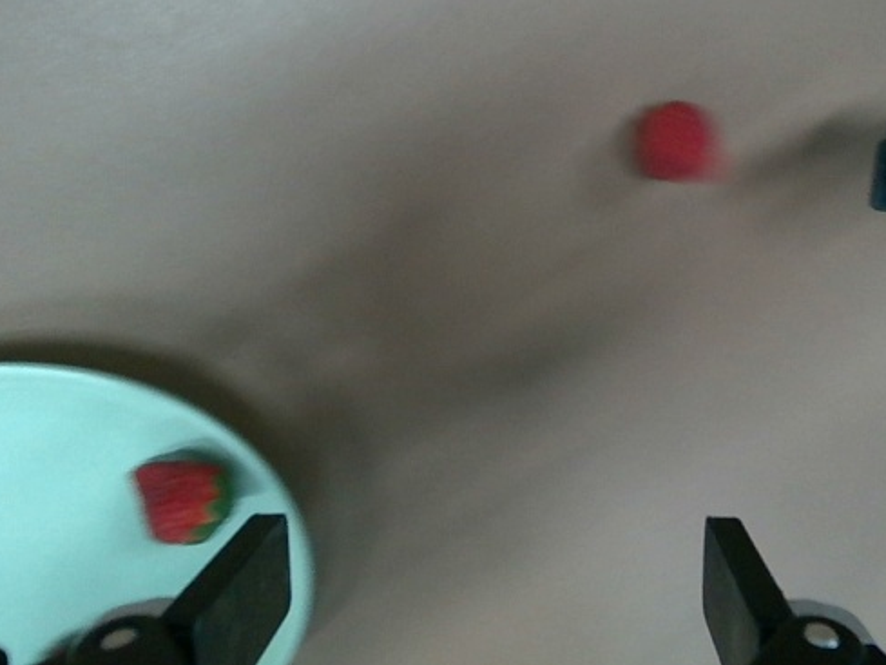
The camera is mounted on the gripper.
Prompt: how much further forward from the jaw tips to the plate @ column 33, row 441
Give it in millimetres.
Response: approx. 91 mm

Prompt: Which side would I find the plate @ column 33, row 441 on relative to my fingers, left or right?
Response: left

